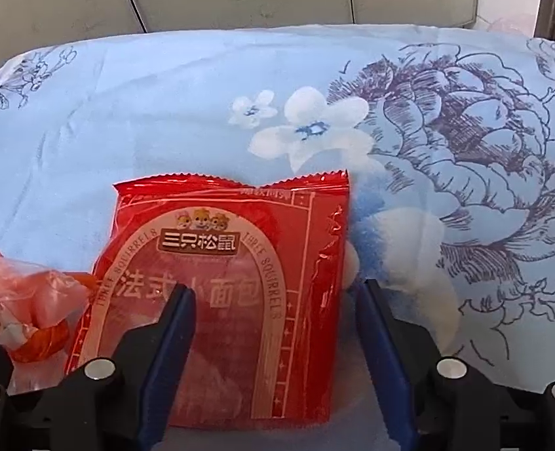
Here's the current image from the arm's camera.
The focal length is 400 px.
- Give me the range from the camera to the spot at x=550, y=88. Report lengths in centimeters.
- Estimated at 14.1 cm.
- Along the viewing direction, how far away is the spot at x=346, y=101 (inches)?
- That's 6.9 in.
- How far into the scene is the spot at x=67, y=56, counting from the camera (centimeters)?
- The spot at x=67, y=56 sits about 24.4 cm away.
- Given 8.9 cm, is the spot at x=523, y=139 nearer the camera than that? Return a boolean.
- false
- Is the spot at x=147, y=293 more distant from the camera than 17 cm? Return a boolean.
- false
